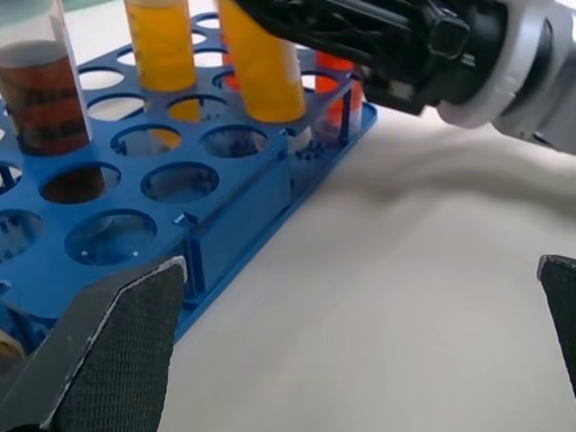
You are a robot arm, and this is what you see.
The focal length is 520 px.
(1) please estimate depth for the point at (462, 423)
(in mm)
Solution: That's 164 millimetres.
(2) Give me the direct distance from the point at (104, 239) to the point at (525, 250). (in mm)
Solution: Best guess: 180 millimetres.
(3) which is nearer, the point at (202, 352) or the point at (402, 134)
Solution: The closer one is the point at (202, 352).
(4) Where along the depth axis is the point at (104, 239), counting from the camera? (in mm)
Solution: Maybe 183 millimetres.
